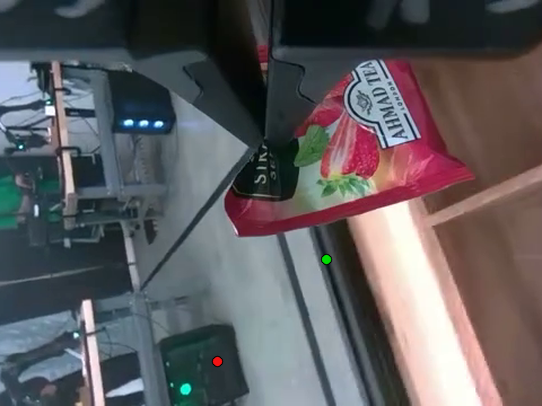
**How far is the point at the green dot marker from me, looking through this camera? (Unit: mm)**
245

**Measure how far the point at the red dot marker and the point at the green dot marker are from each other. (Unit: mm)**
2438

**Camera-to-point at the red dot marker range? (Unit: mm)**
2436

